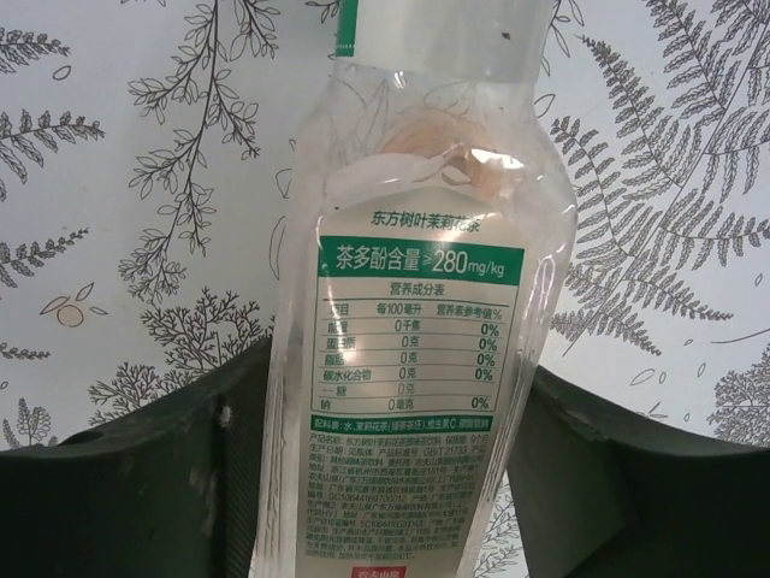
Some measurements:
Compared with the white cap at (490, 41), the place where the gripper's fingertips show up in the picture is lower.
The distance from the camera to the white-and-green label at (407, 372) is 3.7 inches.
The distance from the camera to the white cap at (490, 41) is 4.9 inches.
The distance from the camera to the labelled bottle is 3.5 inches.
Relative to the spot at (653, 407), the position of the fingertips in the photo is higher.
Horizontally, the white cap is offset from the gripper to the right.
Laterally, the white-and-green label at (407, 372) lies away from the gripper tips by 0.2 inches to the right.
